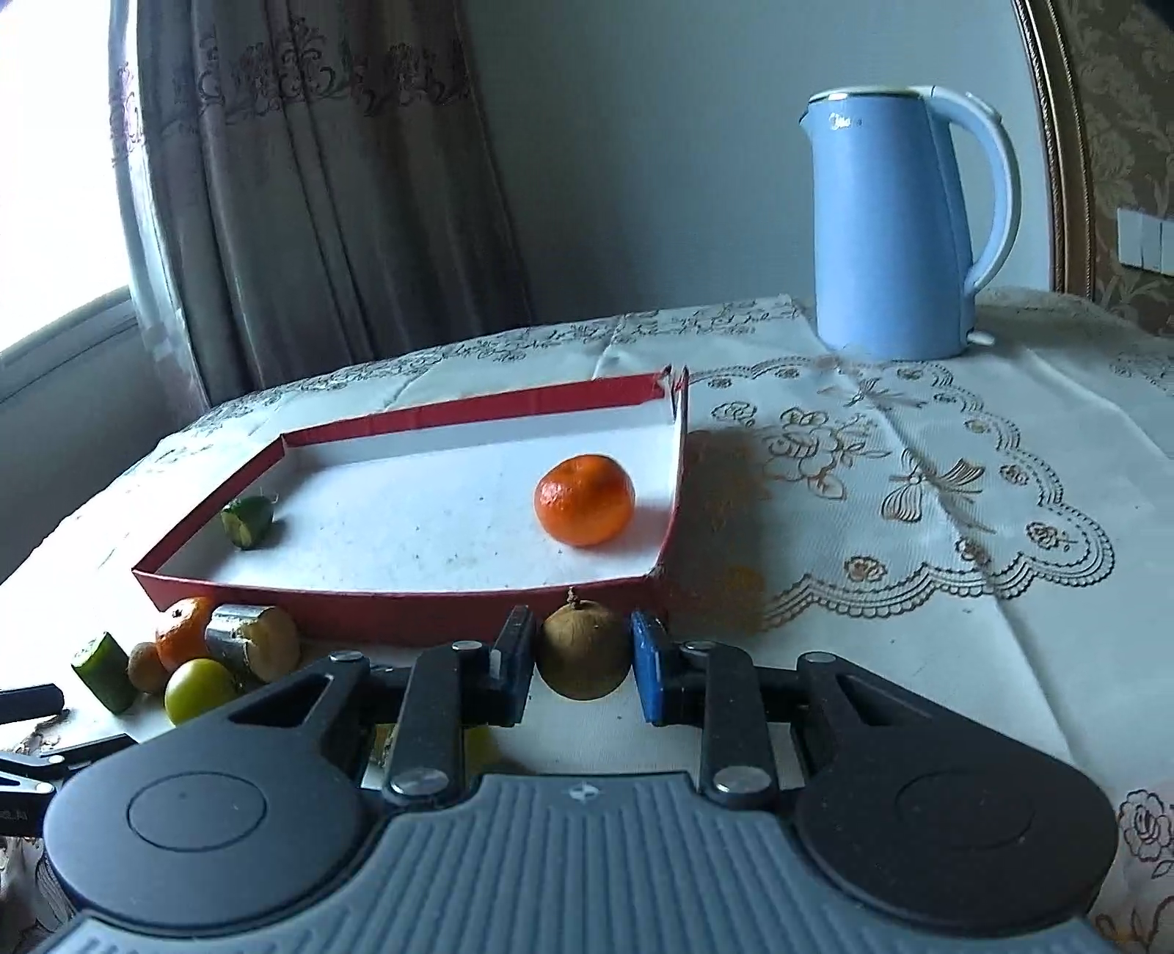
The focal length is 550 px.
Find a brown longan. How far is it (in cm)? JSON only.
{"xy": [584, 654], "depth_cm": 11.5}
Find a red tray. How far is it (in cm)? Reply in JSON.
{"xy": [397, 606], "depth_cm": 19.3}
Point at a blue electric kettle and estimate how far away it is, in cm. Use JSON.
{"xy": [899, 224], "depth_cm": 33.7}
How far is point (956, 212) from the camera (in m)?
0.318
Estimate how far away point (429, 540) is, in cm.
28.1
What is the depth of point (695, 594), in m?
0.211
